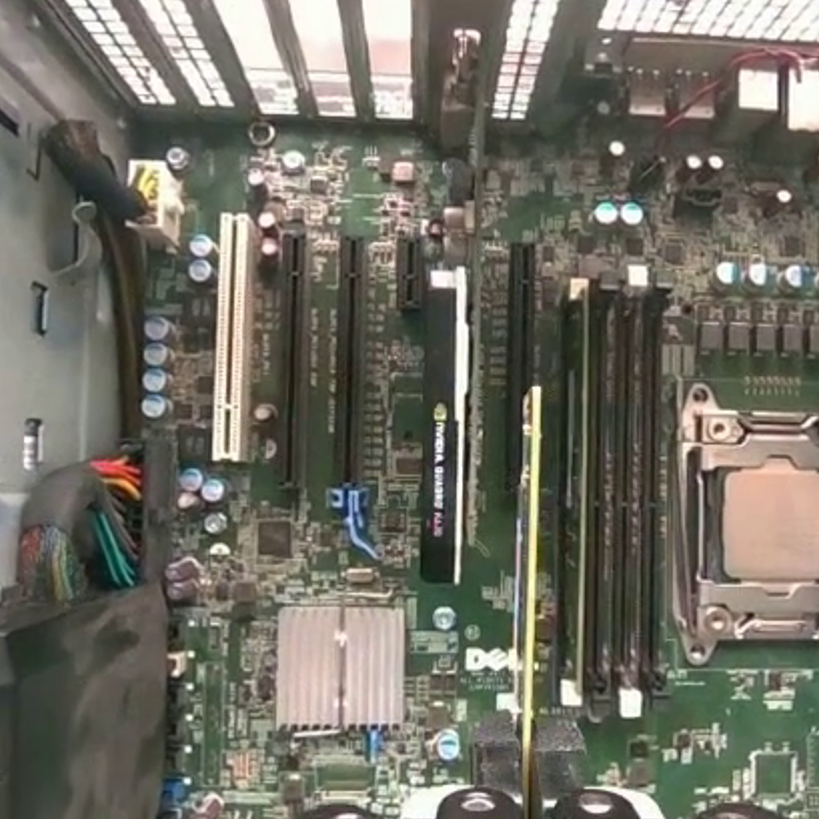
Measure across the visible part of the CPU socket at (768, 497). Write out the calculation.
Real span ≈ 8.4 cm
Edge pixels: (768, 411), (768, 639)
Apparent span = 639 - 411 = 228 px
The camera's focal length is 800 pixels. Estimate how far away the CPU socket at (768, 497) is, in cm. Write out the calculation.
Depth = focal length * real span / apparent span = 800 * 8.4 / 228 = 29.5 cm
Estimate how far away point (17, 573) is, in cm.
21.2
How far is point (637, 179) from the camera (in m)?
0.287
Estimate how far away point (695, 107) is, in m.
0.284
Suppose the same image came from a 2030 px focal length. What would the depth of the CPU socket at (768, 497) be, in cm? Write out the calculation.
Depth = focal length * real span / apparent span = 2030 * 8.4 / 228 = 74.8 cm
